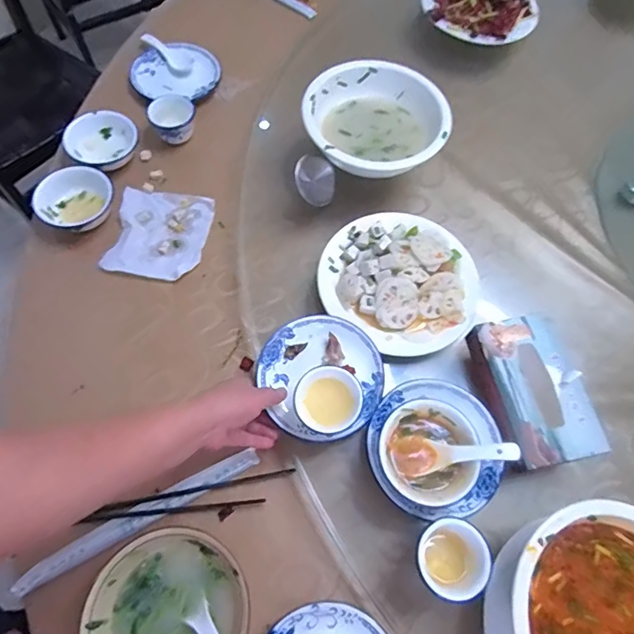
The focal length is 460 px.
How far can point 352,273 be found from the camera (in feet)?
2.047

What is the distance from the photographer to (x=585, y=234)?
2.470 feet

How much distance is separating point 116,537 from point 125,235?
420 mm

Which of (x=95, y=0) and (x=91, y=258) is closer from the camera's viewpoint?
(x=91, y=258)

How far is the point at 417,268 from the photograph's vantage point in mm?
621

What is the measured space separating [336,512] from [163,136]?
64.4cm

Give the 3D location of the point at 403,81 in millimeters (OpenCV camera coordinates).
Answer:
(139, -378, 739)

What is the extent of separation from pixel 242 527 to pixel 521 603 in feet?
0.997

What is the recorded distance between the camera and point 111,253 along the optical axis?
2.249ft

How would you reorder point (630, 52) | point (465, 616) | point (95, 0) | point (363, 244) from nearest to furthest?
point (465, 616) < point (363, 244) < point (630, 52) < point (95, 0)

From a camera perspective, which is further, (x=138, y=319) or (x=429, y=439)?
(x=138, y=319)

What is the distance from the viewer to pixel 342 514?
567 mm

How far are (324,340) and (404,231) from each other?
20.8cm

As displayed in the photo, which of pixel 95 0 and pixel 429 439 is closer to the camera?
pixel 429 439

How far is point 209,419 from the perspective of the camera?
17.60 inches

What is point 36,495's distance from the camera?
0.326m

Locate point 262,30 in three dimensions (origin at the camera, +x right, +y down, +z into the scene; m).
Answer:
(-0.121, -0.636, 1.020)

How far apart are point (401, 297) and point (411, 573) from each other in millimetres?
332

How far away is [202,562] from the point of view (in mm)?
502

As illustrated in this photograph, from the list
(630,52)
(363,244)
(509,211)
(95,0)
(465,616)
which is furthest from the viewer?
(95,0)

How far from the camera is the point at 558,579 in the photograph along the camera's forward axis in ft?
1.500

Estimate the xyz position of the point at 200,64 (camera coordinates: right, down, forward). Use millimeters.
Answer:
(-213, -459, 835)

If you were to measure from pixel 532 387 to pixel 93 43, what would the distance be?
1849 millimetres
